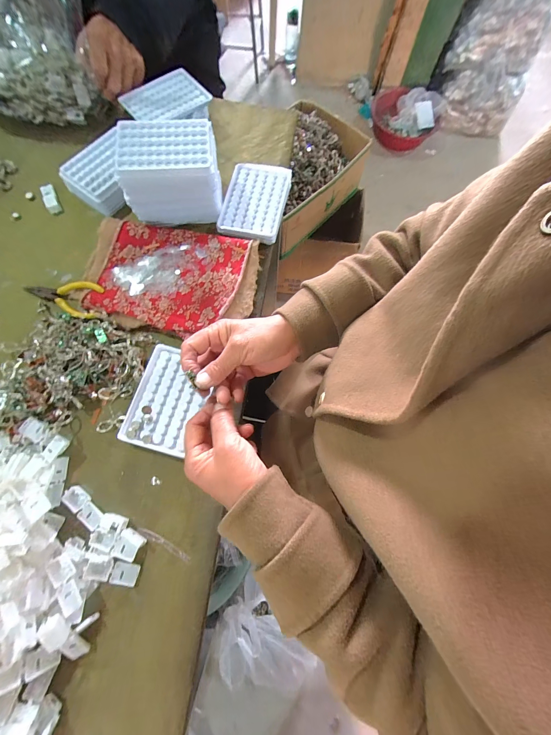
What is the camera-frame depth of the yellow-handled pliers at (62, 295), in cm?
40.2
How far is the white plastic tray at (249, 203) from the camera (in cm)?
44.1
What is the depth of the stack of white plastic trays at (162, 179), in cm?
40.1
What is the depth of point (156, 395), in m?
0.351
